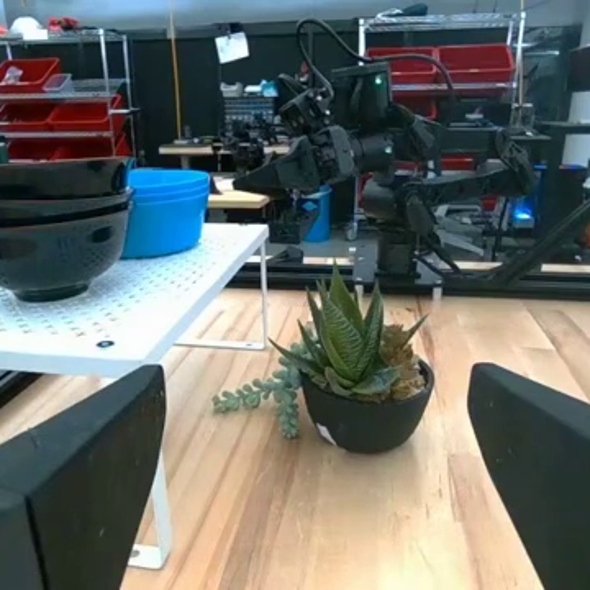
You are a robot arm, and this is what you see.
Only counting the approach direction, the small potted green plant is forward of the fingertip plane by 0.240 meters.
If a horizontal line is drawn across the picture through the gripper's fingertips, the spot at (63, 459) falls below it.
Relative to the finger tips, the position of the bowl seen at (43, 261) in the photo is higher.
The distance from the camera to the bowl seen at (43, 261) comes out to 0.306 meters.
